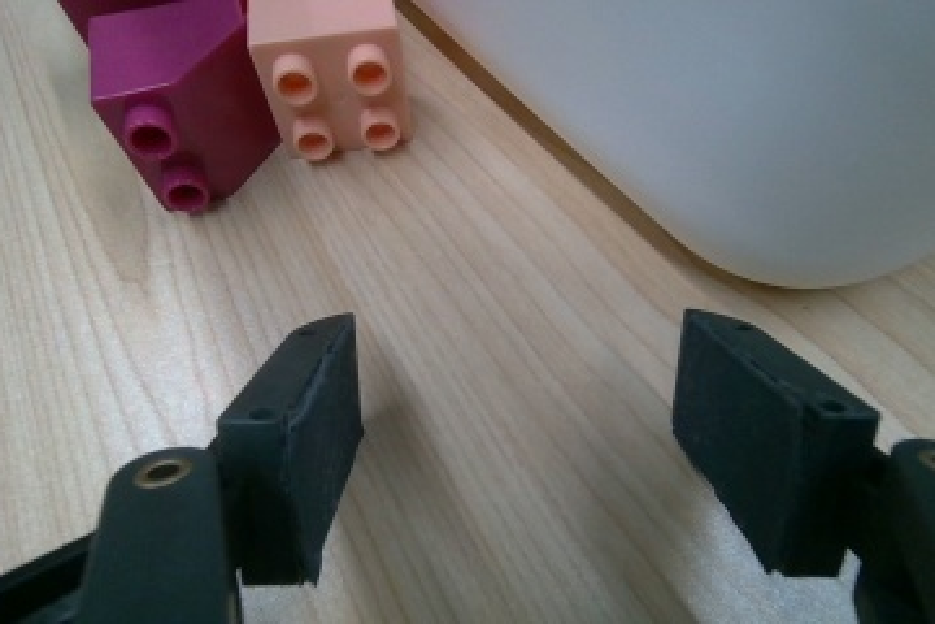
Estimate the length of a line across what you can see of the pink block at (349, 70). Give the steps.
Physical size ~ 3.0 cm
Endpoints: (264, 83), (400, 63)
Apparent size = sqrt((400 - 264)**2 + (83 - 63)**2) = 137 px
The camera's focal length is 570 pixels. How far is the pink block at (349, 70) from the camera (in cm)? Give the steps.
Distance from the camera = focal length * physical size / apparent size = 570 * 3.0 / 137 = 12.5 cm
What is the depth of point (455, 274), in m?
0.12
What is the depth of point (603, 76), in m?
0.11
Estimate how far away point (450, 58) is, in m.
0.16
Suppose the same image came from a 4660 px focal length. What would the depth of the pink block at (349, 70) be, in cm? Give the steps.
Distance from the camera = focal length * physical size / apparent size = 4660 * 3.0 / 137 = 102.0 cm
